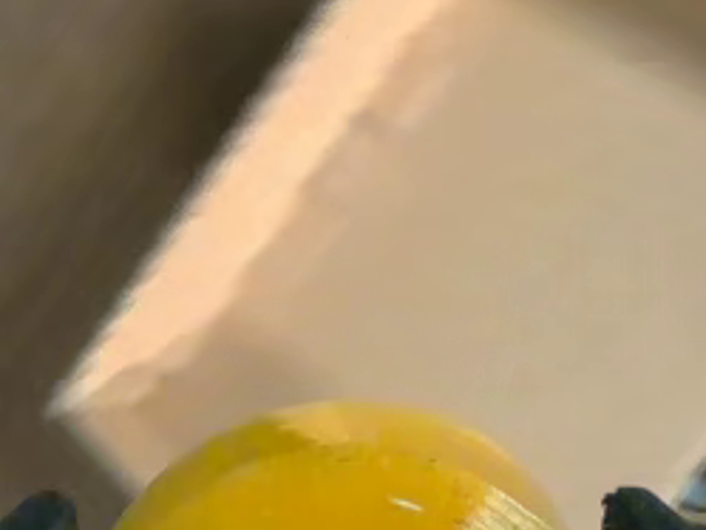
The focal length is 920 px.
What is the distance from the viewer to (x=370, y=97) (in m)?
0.264

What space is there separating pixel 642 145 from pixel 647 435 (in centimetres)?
7.5

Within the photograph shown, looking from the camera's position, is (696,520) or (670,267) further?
(696,520)

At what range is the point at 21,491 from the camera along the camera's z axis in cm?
36.1

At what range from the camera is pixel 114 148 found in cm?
35.4

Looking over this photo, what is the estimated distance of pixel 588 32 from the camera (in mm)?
251

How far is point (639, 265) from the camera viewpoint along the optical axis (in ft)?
0.791

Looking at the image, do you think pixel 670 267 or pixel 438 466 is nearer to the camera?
pixel 438 466

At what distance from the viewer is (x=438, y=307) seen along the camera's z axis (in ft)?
0.840

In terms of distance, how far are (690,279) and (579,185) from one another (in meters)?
0.037

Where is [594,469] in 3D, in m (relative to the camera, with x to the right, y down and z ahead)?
(0.062, 0.052, 0.239)

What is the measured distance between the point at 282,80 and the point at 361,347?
0.256ft

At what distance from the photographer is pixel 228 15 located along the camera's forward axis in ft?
1.139

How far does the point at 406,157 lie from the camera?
263 millimetres

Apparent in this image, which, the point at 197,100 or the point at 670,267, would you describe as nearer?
the point at 670,267

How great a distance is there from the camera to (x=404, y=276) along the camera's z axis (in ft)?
0.852

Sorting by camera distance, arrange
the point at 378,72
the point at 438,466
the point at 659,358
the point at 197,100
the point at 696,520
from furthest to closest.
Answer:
the point at 197,100
the point at 696,520
the point at 378,72
the point at 659,358
the point at 438,466

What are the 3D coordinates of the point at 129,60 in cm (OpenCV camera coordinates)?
(-8.7, -7.9, 35.3)

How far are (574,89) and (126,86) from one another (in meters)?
0.181

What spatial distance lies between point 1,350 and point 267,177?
0.553 feet

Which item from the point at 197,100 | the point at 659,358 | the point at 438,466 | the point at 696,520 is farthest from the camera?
the point at 197,100

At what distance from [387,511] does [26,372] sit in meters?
0.309

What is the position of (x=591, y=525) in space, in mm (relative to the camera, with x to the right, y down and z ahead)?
(61, 66, 238)
